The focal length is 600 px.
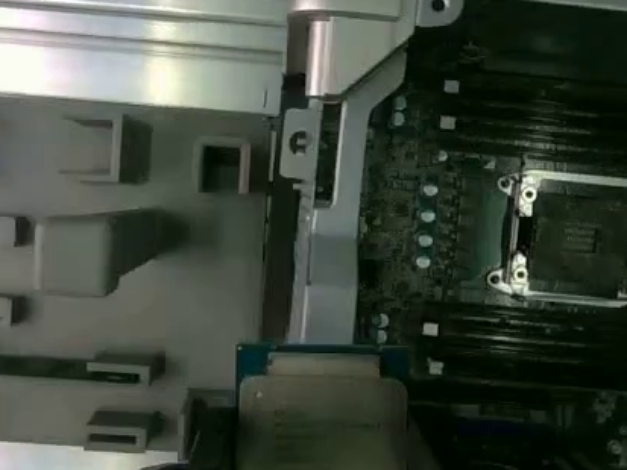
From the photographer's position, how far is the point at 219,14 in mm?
354

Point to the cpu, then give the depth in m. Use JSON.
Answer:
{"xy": [321, 443], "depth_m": 0.156}

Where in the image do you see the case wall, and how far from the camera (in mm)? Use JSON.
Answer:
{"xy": [325, 209], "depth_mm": 214}

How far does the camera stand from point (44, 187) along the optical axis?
350 mm

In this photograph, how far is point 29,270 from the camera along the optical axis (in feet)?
1.158

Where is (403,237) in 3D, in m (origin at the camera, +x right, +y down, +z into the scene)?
(0.052, 0.001, 0.354)

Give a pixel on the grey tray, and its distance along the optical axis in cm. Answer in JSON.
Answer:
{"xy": [76, 285], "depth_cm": 21.9}

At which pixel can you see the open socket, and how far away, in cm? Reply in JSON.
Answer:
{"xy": [574, 235], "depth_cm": 35.7}

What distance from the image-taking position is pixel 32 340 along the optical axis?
1.171ft

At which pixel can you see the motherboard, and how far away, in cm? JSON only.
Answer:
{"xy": [469, 331], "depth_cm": 35.9}

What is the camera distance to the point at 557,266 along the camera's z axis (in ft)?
1.175

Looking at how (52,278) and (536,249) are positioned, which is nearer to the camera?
(52,278)

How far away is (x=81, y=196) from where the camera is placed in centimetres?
35.2

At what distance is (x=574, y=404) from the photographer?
0.368 m

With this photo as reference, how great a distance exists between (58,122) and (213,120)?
3.63 inches

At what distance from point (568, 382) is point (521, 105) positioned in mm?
165

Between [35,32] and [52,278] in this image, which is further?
[35,32]

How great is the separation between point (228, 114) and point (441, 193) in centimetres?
13.4

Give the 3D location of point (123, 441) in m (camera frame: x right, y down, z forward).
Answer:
(-0.109, 0.119, 0.346)

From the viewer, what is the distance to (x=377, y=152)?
35.0 cm

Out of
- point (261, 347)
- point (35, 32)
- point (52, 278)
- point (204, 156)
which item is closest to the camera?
point (261, 347)

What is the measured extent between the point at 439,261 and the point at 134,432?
0.660ft
